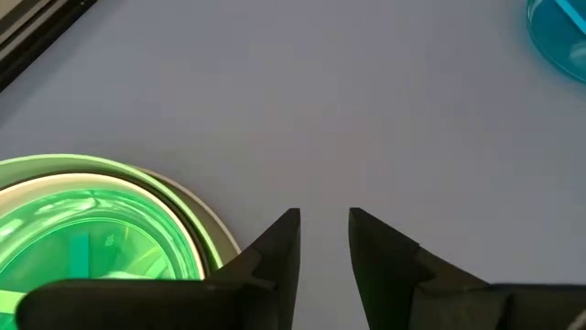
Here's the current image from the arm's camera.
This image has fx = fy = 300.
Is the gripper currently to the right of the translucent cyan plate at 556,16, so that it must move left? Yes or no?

No

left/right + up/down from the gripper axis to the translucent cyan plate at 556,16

10.8 in right, 4.0 in up

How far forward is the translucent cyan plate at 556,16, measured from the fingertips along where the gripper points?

10.4 in

